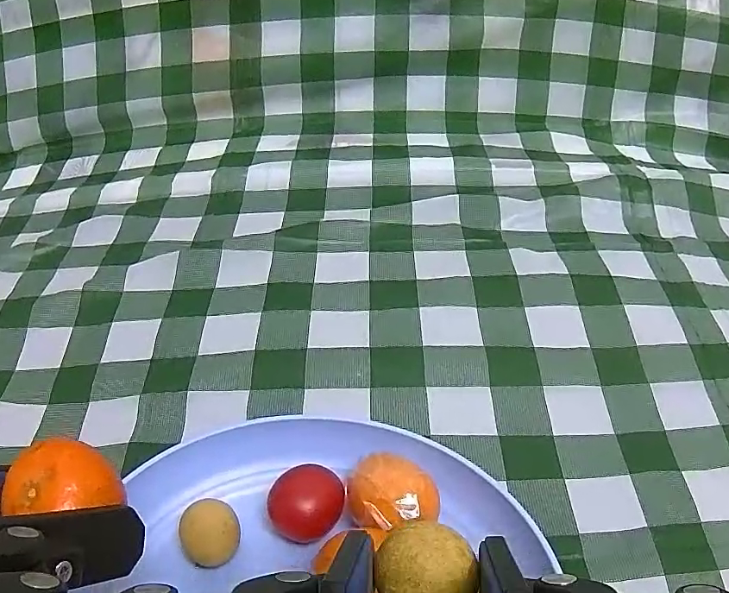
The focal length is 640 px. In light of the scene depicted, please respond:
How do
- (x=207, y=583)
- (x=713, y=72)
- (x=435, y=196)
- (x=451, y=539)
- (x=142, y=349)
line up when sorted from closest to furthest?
(x=451, y=539)
(x=207, y=583)
(x=142, y=349)
(x=435, y=196)
(x=713, y=72)

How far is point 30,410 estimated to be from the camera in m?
0.325

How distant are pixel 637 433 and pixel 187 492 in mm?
219

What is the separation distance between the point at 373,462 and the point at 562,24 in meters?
0.429

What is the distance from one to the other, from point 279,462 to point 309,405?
4.5 cm

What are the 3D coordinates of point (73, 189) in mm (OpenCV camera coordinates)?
(-245, -97, 504)

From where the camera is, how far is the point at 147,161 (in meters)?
0.529

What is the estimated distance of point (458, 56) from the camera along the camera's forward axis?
527 mm

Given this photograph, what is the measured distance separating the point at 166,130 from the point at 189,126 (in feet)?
0.072

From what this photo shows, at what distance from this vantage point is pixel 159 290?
0.393 meters

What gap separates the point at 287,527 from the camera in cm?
24.7

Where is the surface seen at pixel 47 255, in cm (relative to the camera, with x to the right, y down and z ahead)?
(-23.0, -3.6, 43.0)

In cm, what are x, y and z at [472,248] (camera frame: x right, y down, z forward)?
(6.9, -3.2, 41.5)

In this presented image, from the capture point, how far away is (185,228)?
45.2 cm

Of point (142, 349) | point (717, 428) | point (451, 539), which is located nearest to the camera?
point (451, 539)

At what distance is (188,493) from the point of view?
26.5cm

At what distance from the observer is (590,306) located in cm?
36.7

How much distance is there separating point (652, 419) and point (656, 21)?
1.246ft

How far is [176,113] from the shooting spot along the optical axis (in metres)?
0.546

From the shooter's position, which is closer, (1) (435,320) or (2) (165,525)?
(2) (165,525)

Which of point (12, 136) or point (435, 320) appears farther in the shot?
point (12, 136)

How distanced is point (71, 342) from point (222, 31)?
300mm

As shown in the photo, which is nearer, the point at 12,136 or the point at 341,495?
the point at 341,495
